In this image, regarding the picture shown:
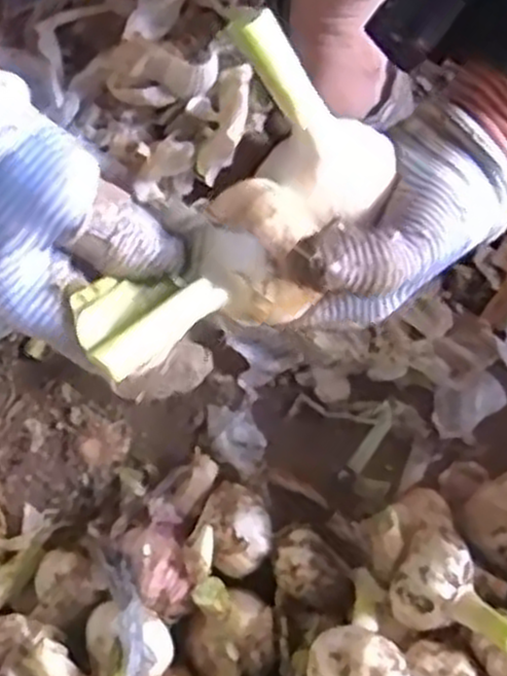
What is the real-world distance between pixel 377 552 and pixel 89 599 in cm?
16.3

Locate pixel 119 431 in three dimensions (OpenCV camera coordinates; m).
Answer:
(-0.084, 0.059, 0.510)

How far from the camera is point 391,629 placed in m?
0.462

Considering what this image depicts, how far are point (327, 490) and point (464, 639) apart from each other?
0.379 feet

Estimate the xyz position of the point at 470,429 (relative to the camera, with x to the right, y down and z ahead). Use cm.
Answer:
(13.0, 5.5, 50.8)

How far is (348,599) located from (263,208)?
26.5 cm

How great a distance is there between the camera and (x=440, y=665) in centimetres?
41.8

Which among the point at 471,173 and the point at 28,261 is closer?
the point at 28,261

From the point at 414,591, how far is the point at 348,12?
0.316 metres

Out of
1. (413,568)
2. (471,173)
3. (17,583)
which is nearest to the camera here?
(471,173)

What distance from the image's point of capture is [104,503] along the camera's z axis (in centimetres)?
50.3

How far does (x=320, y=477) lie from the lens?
20.09 inches

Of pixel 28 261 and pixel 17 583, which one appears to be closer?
pixel 28 261

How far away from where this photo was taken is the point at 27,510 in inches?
19.07

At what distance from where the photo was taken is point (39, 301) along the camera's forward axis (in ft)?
0.990

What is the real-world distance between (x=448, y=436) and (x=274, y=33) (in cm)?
28.9

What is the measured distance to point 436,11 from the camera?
0.349m

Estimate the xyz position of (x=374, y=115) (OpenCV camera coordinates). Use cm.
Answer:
(7.3, -13.6, 50.6)

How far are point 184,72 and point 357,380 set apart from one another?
0.702 feet

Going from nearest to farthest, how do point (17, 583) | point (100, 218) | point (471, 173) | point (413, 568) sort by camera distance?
point (100, 218)
point (471, 173)
point (413, 568)
point (17, 583)

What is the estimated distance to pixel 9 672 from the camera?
0.416 m

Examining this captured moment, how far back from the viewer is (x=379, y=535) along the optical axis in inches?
17.03

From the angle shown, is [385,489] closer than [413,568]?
No
